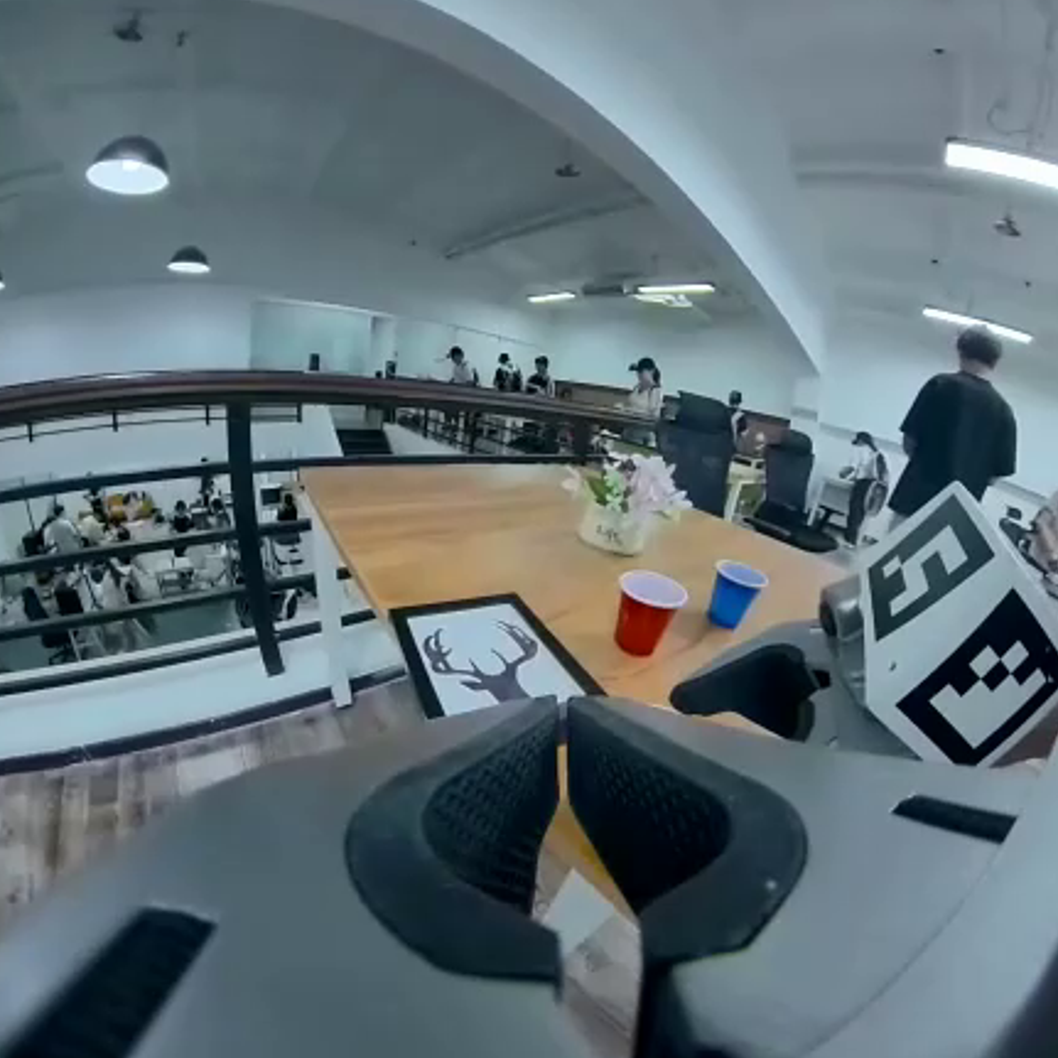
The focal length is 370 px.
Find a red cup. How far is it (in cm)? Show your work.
Pixel: (639, 629)
Endpoints: (649, 655), (653, 574)
Size in pixels = sqrt((653 - 649)^2 + (655 - 574)^2) = 81 px
Actual size ≈ 9.2 cm
Distance = focal length * actual size / size in pixels = 370 * 9.2 / 81 = 42.0 cm
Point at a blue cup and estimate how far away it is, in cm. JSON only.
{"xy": [737, 585], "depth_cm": 45.8}
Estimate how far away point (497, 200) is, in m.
3.681
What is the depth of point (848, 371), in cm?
407.8
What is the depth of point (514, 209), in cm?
391.8
